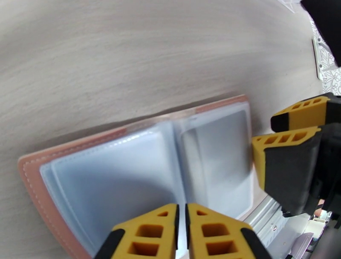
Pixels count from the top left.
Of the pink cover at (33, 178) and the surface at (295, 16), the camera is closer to the pink cover at (33, 178).
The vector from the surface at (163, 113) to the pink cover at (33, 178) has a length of seventy-six millimetres.
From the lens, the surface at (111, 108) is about eighty-one millimetres away.
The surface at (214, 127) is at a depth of one hundred seven millimetres.
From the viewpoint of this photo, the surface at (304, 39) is two hundred seventy-seven millimetres away.
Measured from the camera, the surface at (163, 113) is ninety-seven millimetres away.
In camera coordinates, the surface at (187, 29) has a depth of one hundred two millimetres.
